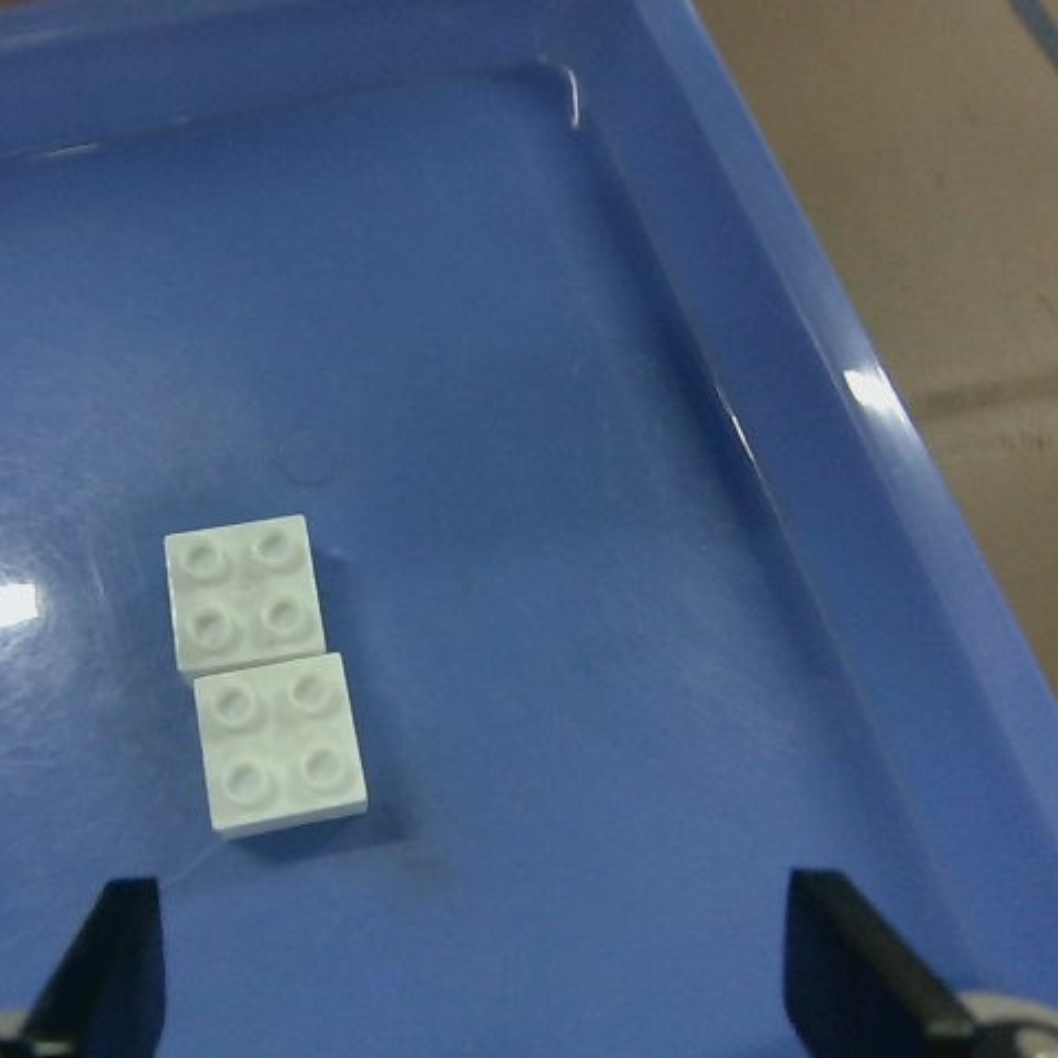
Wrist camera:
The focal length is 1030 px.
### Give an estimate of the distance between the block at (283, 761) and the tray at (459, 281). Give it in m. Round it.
roughly 0.14 m

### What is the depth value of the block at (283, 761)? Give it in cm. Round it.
Depth: 21 cm.

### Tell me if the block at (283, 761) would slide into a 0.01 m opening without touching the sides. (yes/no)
No

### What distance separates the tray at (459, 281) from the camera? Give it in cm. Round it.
Approximately 28 cm.

